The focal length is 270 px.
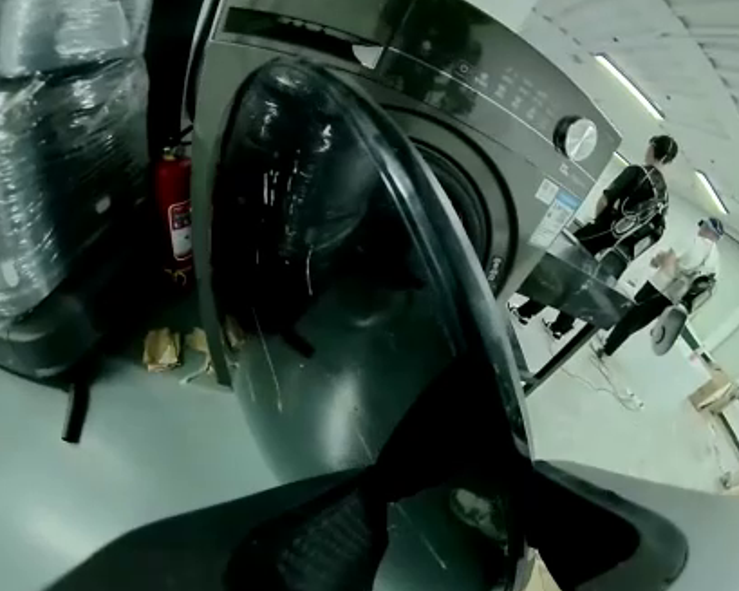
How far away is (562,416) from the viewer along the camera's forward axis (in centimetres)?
122.3

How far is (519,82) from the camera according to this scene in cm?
26.9

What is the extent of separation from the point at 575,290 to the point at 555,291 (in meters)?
0.064

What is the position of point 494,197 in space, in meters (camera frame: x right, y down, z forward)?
(0.178, -0.153, 0.376)

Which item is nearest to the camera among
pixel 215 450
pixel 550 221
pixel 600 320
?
pixel 550 221

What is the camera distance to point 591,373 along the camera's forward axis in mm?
1617

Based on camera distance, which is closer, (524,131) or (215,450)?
(524,131)

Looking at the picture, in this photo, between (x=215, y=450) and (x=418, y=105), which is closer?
(x=418, y=105)

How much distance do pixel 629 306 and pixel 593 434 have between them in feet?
3.686

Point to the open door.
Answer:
(308, 235)

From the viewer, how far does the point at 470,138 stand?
32.0cm

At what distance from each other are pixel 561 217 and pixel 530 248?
0.256ft

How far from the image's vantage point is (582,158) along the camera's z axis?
30.9 centimetres

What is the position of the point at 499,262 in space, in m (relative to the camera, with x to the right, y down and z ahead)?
(0.229, -0.064, 0.454)

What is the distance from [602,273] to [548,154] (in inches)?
24.39

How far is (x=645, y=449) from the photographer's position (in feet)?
3.652

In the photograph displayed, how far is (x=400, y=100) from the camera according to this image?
297 millimetres

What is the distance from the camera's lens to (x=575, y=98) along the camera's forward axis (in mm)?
271
